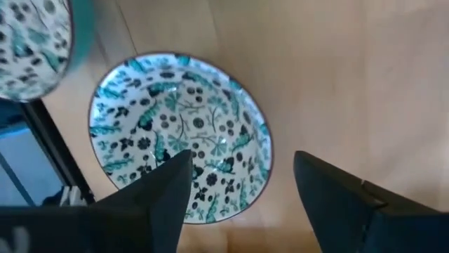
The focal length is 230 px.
The approach depth from the fingertips to the green-patterned bowl at (x=170, y=106) is about 0.07 m.
The lateral move that lines the hand up with the green-patterned bowl at (x=170, y=106) is 0.05 m left.
